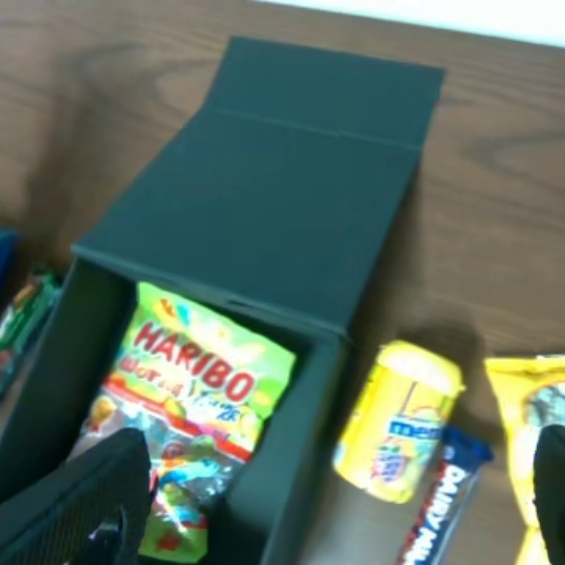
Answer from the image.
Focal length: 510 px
Query: Could you estimate how far the box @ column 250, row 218 is from the fingertips of the gripper in inches? Reply in plain English.
Result: From the end effector fingertips to the box it is 11.2 inches.
Query: In this wrist-cam shot, is the Haribo packet @ column 198, row 379 on the left or the right side of the fingers? Reply in plain English.
Result: With the gripper as reference, the Haribo packet @ column 198, row 379 sits to the left.
Query: Along the approach axis only, how far from the fingertips to the Haribo packet @ column 198, row 379 in inches? Reply in plain English.
Result: The axial distance from the jaws to the Haribo packet @ column 198, row 379 is 9.3 inches.
